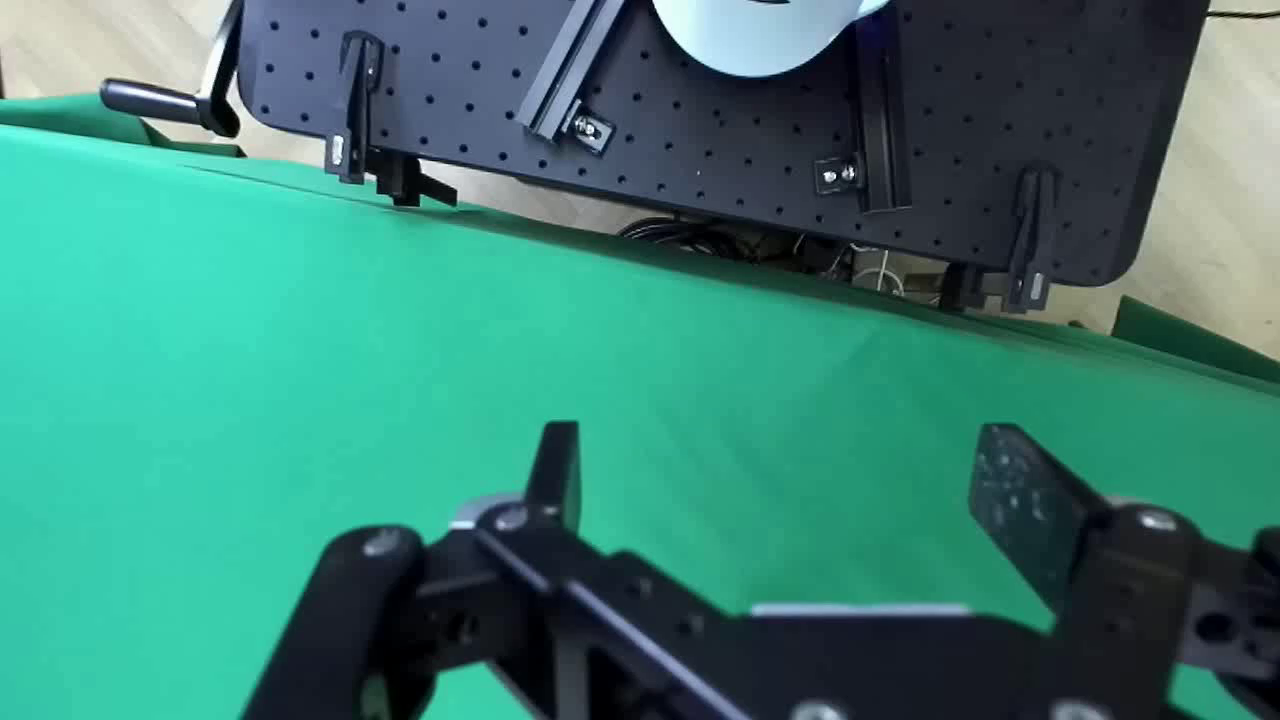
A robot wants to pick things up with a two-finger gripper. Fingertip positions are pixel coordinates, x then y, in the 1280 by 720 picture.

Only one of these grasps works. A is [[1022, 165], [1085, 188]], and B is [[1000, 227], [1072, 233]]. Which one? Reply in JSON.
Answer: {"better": "B", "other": "off_balance"}

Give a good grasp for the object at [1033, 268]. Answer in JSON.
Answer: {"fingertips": [[1010, 249], [1056, 254]]}

